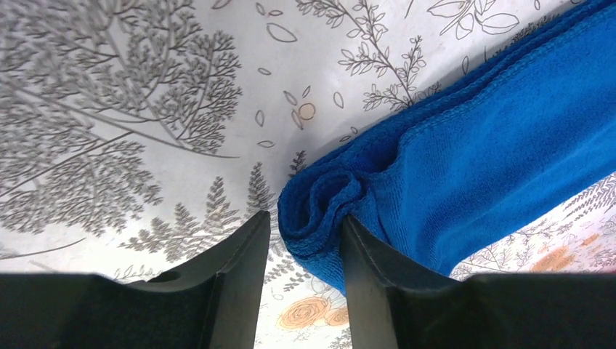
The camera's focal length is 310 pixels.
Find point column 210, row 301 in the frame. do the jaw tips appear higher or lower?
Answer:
Higher.
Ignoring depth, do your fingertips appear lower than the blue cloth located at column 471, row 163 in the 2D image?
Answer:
Yes.
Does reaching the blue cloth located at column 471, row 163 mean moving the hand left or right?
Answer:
Right.
